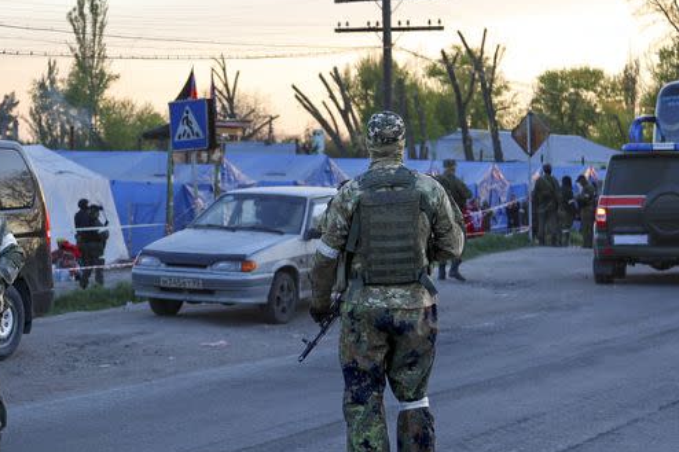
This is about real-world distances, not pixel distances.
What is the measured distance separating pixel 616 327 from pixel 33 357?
601 centimetres

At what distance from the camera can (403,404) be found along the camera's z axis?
247 inches

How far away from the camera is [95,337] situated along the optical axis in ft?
45.3

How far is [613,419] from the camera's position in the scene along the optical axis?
8.77 m

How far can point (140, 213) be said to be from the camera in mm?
31171

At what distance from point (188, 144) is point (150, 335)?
4.53 metres

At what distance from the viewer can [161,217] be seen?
3079cm

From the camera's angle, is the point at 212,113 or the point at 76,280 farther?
the point at 76,280

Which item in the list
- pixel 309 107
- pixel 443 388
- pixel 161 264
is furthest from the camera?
pixel 309 107

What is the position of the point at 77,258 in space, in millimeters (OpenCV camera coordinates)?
(-4439, 560, 24209)

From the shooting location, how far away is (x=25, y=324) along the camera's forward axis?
12338mm

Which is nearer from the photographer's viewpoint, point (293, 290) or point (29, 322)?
point (29, 322)

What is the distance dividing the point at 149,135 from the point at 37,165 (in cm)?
2345

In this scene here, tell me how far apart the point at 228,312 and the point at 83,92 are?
62.8 metres

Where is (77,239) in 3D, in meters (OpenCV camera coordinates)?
(-4.17, 0.22, 22.77)

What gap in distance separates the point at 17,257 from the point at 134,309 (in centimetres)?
964

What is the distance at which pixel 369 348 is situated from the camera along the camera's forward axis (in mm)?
6161

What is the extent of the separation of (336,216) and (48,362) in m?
6.43

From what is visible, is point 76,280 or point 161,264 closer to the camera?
point 161,264

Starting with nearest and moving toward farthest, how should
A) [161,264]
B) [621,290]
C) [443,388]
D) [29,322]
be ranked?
[443,388]
[29,322]
[161,264]
[621,290]

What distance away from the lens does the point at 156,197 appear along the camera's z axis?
30.9 m

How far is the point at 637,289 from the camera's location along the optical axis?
64.4 ft

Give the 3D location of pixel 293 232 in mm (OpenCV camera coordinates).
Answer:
(-504, 75, 15594)
